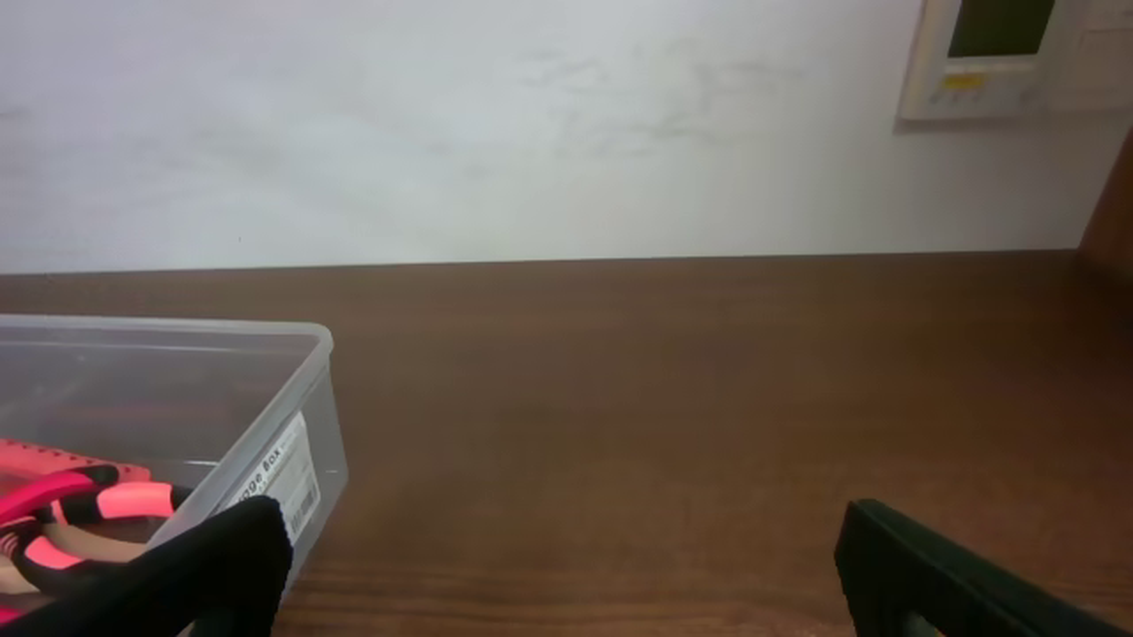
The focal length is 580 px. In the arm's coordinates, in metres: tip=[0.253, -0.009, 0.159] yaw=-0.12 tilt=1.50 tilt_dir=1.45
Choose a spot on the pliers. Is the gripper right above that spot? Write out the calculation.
Pliers: at (89, 505)
Where the gripper would land: below the picture
Offset right in the picture ~ -0.249 m
Offset up in the picture ~ 0.143 m
Picture right, in the arm's axes = (cos(yaw), sin(yaw)) = (cos(-0.12), sin(-0.12)) = (0.993, -0.120)
Picture up, in the arm's axes = (-sin(yaw), cos(yaw)) = (0.120, 0.993)
Move = offset right * picture right + offset up * picture up = -0.249 * (0.993, -0.120) + 0.143 * (0.120, 0.993) = (-0.230, 0.172) m
Goal = tip + move = (0.253, -0.009) + (-0.230, 0.172) = (0.023, 0.163) m
Distance to move = sqrt((-0.230)**2 + 0.172**2) = 0.287 m
Lined up (within 0.02 m)? 0.287 >= 0.02, so no
